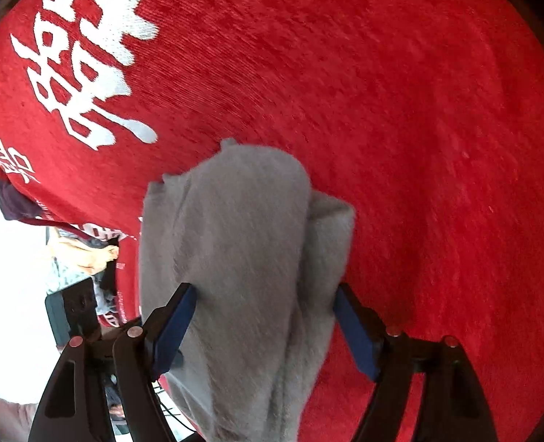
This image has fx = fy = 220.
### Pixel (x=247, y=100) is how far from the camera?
Approx. 13.0 centimeters

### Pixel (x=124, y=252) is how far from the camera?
Approx. 75.4 centimeters

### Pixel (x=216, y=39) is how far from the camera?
Approx. 8.6 centimeters

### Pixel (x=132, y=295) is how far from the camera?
Approx. 64.5 centimeters

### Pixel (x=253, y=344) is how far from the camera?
Approx. 10.1 centimeters

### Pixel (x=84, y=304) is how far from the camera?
Approx. 17.9 centimeters

